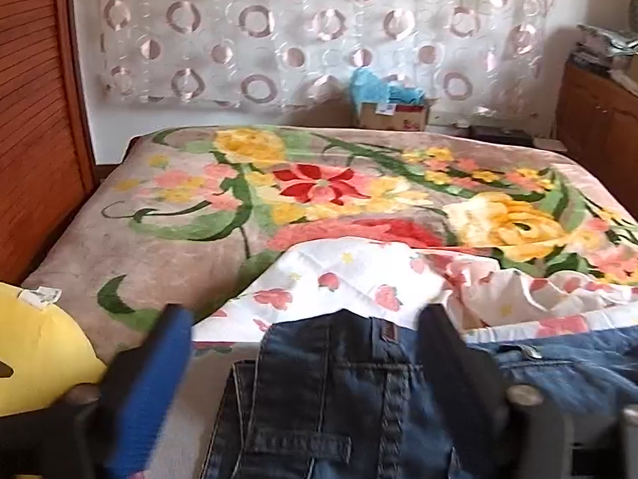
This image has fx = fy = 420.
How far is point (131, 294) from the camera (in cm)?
57.0
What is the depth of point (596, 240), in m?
0.83
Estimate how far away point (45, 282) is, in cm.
59.0
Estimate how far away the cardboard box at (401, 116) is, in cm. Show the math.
Actual size ≈ 29.9 cm
Endpoints: (355, 117), (427, 116)
Size in the image = √((427 - 355)² + (117 - 116)²) = 72 px
Depth = focal length · actual size / size in the image = 420 · 29.9 / 72 = 174.4 cm
